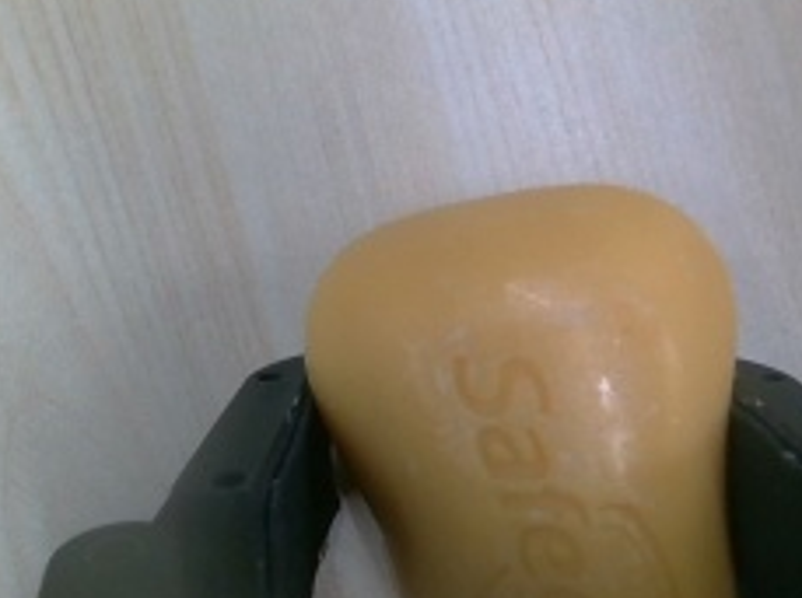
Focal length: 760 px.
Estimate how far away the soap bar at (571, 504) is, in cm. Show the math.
Actual span ~ 3.6 cm
Edges: (385, 538), (723, 477)
Apparent span = sqrt((723 - 385)**2 + (538 - 477)**2) = 343 px
Distance from the camera = focal length * actual span / apparent span = 760 * 3.6 / 343 = 8.0 cm
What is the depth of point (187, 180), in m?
0.111
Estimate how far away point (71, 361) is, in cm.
11.1
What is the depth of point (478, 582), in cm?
7.8
